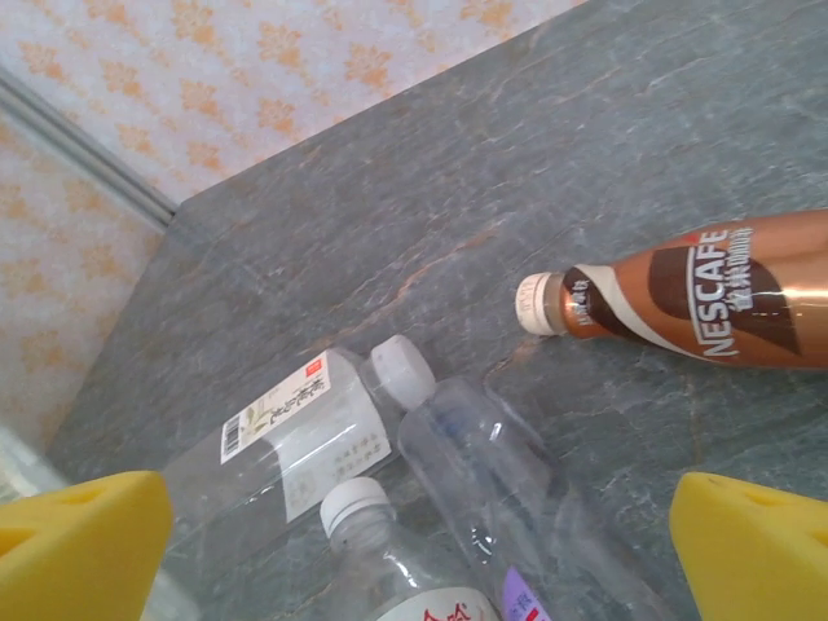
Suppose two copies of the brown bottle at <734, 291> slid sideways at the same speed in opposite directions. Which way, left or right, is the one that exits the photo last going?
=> left
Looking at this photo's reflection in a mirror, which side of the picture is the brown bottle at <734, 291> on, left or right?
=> left
